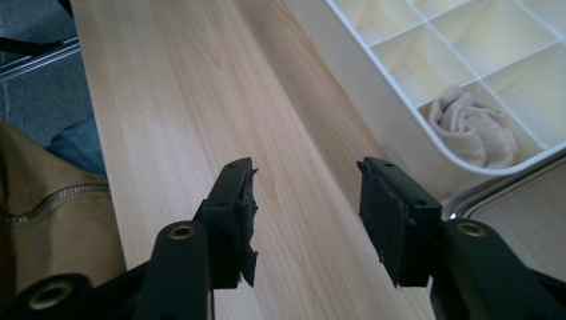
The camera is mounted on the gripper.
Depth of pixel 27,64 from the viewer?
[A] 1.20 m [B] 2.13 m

A

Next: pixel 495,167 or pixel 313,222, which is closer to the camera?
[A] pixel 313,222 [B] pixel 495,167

B

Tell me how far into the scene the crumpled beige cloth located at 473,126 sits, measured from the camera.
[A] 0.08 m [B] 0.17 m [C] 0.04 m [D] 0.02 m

B

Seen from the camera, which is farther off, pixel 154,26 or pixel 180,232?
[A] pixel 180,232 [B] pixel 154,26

B

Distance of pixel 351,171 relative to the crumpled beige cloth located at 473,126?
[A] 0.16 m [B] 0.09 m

B

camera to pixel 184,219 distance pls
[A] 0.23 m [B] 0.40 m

A

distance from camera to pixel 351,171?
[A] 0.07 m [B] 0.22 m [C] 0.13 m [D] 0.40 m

B

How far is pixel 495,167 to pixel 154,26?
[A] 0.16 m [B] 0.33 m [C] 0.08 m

B

